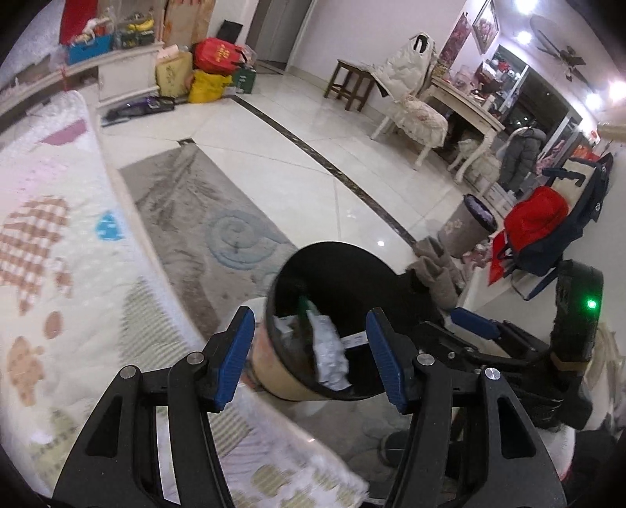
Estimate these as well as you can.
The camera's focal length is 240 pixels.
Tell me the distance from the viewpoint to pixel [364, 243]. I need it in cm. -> 98.5 centimetres
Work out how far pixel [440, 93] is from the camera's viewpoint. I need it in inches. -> 65.8 inches
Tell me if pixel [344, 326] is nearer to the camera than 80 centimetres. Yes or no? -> Yes
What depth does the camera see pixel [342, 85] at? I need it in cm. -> 215.3 centimetres
